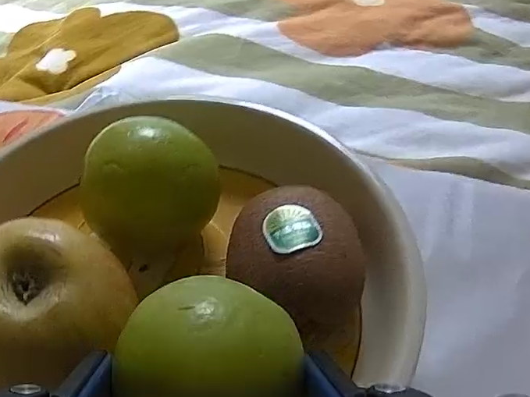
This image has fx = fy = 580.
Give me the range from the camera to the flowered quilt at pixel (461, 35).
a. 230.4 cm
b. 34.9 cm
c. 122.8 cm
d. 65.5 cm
d. 65.5 cm

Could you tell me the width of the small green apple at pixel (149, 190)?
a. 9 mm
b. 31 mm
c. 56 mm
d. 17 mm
c. 56 mm

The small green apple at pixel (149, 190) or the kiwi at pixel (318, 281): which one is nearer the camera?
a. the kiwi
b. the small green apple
a. the kiwi

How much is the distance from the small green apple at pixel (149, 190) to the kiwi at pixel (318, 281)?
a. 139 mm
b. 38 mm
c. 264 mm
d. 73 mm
d. 73 mm

